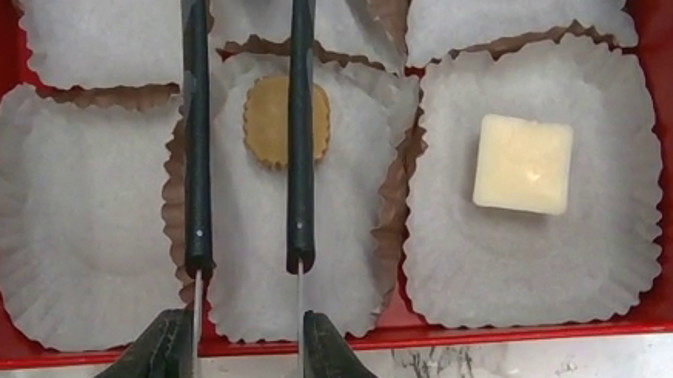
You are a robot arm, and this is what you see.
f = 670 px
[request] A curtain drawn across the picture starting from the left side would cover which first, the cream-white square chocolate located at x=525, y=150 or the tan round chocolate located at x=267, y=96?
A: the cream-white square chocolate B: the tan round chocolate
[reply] B: the tan round chocolate
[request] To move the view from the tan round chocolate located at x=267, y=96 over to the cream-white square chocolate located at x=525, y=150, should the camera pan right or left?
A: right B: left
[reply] A: right
